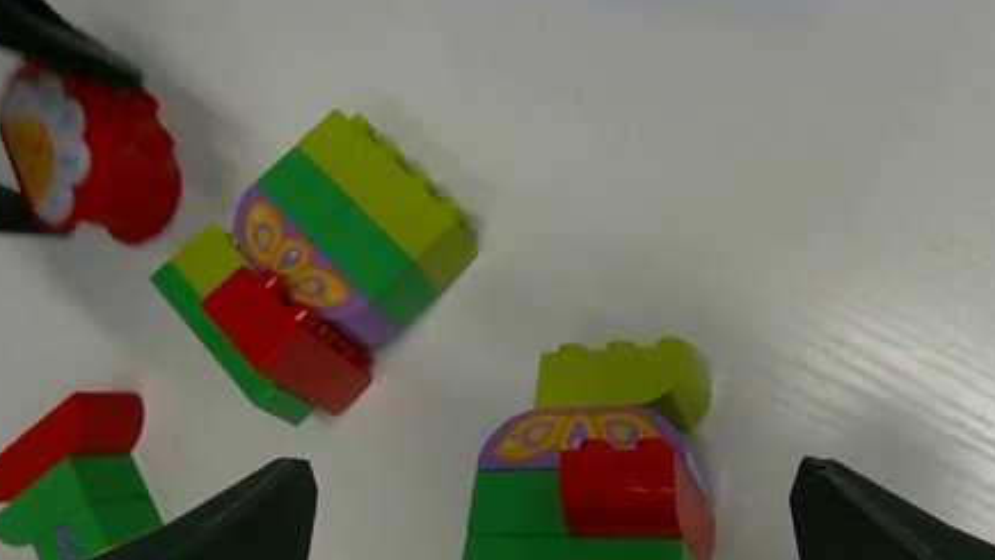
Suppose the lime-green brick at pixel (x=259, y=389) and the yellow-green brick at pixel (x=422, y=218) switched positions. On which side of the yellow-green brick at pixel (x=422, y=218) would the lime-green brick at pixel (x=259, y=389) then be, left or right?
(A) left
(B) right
B
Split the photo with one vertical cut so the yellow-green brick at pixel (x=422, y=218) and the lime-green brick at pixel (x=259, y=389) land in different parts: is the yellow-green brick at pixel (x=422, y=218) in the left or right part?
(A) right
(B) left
A
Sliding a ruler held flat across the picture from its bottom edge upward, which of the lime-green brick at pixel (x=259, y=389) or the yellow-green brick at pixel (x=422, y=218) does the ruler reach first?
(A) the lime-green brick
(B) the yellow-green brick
A
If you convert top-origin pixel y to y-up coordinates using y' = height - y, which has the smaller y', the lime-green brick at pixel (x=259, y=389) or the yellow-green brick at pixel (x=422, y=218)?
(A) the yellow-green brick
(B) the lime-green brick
B
